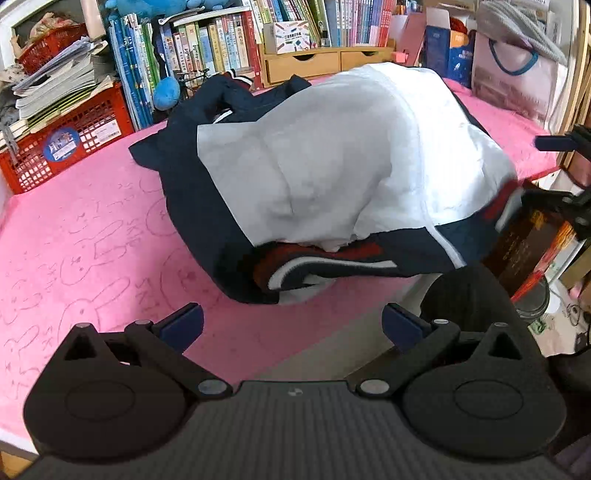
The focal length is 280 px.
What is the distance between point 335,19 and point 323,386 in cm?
89.8

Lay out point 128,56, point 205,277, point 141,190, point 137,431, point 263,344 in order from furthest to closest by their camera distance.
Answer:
1. point 128,56
2. point 141,190
3. point 205,277
4. point 263,344
5. point 137,431

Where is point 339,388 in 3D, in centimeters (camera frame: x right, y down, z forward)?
(1.1, 3.7, 6.0)

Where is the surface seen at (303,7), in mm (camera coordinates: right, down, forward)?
(24, -680, 591)

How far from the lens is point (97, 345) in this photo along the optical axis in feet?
0.221

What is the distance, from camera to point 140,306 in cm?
20.2

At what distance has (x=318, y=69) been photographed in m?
0.675

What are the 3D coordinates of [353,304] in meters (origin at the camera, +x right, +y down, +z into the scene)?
(0.043, 0.048, 0.197)

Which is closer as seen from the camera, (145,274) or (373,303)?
(373,303)

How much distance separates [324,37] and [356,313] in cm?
82.8

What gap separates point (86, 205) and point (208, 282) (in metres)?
0.278

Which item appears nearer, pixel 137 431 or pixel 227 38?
pixel 137 431

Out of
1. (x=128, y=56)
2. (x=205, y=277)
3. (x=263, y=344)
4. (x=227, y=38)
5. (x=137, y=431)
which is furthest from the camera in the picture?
(x=227, y=38)

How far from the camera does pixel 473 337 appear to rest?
7.9cm

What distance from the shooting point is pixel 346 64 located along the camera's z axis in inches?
27.56

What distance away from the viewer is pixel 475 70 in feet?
1.797

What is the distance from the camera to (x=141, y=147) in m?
0.369

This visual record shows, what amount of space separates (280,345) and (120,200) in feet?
0.973

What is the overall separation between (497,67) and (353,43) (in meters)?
0.448

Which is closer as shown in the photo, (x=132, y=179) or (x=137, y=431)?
(x=137, y=431)

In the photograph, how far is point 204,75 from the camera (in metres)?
0.553

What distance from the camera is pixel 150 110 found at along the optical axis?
52.8cm

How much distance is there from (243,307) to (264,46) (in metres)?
0.711
